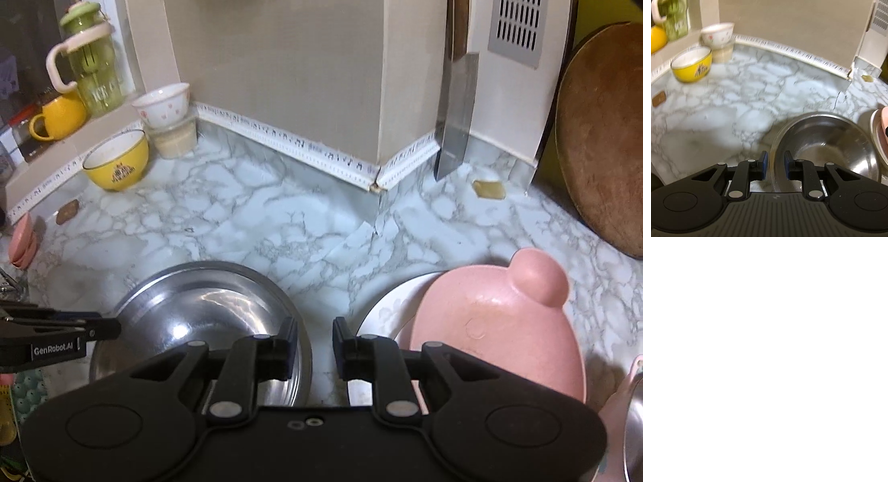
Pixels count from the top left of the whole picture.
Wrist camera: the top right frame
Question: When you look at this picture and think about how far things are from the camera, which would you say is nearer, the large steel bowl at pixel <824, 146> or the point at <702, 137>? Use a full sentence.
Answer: Comparing the large steel bowl at pixel <824, 146> with the point at <702, 137>, the nearer to the camera is the large steel bowl at pixel <824, 146>.

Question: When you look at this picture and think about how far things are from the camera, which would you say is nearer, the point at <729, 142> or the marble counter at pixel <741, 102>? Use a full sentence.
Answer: Comparing the point at <729, 142> with the marble counter at pixel <741, 102>, the nearer to the camera is the point at <729, 142>.

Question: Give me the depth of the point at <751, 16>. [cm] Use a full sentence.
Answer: The camera sees the point at <751, 16> at a depth of 33.1 cm.

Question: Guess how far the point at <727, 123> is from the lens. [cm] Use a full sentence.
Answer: The range from the camera to the point at <727, 123> is 26.6 cm.

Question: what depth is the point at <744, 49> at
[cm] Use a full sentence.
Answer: The camera sees the point at <744, 49> at a depth of 42.2 cm.

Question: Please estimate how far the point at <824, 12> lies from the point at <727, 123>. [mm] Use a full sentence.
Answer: The 3D distance between the point at <824, 12> and the point at <727, 123> comes to 337 mm.

